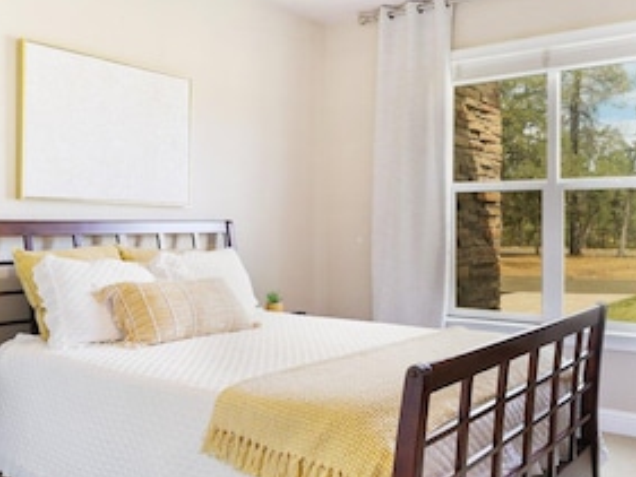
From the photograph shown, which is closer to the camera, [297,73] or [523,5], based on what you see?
[523,5]

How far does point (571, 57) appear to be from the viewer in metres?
3.91

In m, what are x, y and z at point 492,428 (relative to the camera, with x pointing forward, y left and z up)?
(2.03, -0.54, -0.58)

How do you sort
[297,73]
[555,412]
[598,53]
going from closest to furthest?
[555,412]
[598,53]
[297,73]

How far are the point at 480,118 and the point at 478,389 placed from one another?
2756mm

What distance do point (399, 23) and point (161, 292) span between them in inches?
102

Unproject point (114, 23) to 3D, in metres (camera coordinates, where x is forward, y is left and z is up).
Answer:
(3.65, 1.08, 1.16)

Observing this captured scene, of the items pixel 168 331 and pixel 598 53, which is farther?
pixel 598 53

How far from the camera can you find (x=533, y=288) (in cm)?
422

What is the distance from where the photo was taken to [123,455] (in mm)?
2224

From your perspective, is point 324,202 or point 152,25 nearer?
point 152,25

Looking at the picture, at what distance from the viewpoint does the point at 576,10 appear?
3.88m

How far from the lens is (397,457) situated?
1.59 meters

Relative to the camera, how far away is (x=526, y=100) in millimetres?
4208

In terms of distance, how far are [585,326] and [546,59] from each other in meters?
2.11

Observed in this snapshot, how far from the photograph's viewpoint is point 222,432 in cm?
191

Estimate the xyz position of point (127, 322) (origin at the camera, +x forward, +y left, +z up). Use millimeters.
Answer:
(2814, 772, -341)

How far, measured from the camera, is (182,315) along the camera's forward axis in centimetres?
292

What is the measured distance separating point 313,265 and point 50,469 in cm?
271

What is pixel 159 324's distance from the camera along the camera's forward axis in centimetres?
283

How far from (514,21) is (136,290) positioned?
111 inches

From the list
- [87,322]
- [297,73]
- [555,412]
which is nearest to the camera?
[555,412]

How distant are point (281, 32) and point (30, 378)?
116 inches
